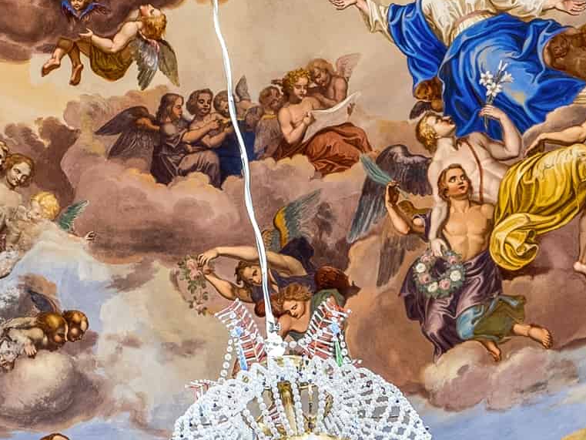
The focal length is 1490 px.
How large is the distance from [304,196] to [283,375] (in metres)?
4.93

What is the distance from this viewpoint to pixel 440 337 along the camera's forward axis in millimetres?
9966

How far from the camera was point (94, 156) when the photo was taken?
1022 cm

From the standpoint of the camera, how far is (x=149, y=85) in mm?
10349

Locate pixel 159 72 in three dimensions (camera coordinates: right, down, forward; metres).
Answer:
(-0.93, -1.03, 10.39)

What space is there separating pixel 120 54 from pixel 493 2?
101 inches

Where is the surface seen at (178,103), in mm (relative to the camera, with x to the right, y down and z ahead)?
(-800, -812, 10376)

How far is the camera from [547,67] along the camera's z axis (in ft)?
33.1

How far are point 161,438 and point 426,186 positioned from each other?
247 cm

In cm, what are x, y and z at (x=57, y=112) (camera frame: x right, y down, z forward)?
(-162, -74, 1016)

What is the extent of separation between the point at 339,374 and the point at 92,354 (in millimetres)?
4736

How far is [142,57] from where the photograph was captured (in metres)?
10.4

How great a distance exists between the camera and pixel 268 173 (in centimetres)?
1032

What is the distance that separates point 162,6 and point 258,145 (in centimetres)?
119

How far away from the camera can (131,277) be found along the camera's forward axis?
10153 millimetres

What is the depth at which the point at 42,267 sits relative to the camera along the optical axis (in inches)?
393

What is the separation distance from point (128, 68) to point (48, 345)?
6.58 ft

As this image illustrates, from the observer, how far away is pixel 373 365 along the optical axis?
995 centimetres
